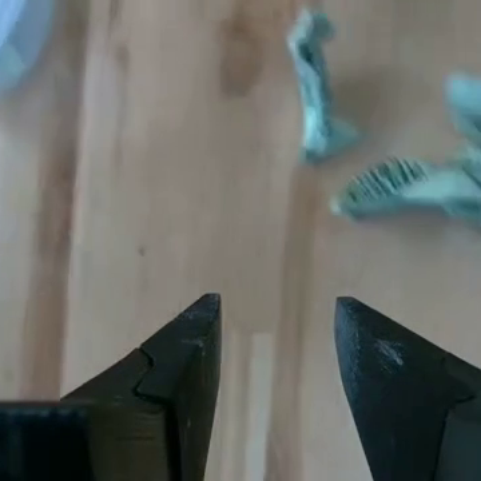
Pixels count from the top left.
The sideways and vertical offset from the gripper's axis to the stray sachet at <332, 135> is 22 mm right and 38 mm up.
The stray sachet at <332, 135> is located 84 mm from the end effector's fingertips.
